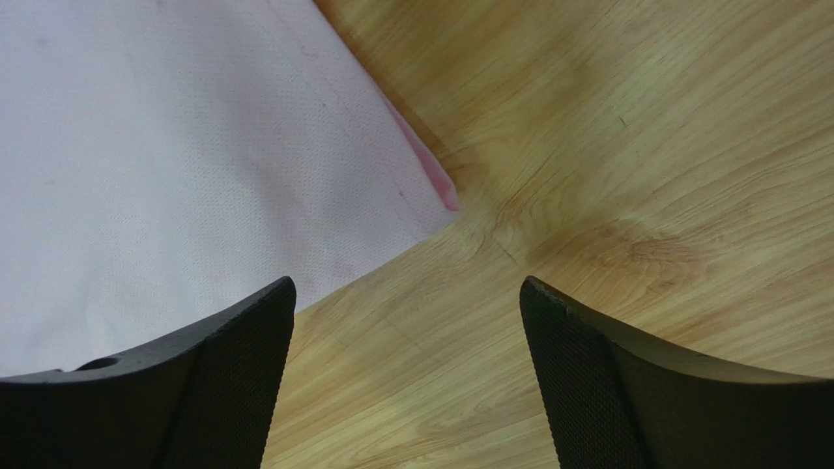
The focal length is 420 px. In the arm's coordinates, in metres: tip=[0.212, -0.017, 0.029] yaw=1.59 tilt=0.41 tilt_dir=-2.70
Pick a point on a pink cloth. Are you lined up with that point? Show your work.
Pink cloth: pixel (221, 168)
Going straight down, the gripper lands at: (418, 253)
Gap right in the picture ~ -0.077 m
Gap up in the picture ~ 0.031 m
Picture right, in the arm's axes = (cos(yaw), sin(yaw)) = (cos(1.59), sin(1.59)) = (-0.019, 1.000)
Picture up, in the arm's axes = (-sin(yaw), cos(yaw)) = (-1.000, -0.019)
Move = gap right * picture right + gap up * picture up = -0.077 * (-0.019, 1.000) + 0.031 * (-1.000, -0.019) = (-0.030, -0.078) m
New position = tip + move = (0.212, -0.017) + (-0.030, -0.078) = (0.182, -0.095) m
Length of the move = sqrt((-0.030)**2 + (-0.078)**2) = 0.084 m
Lined up (within 0.02 m)? 0.084 >= 0.02, so no
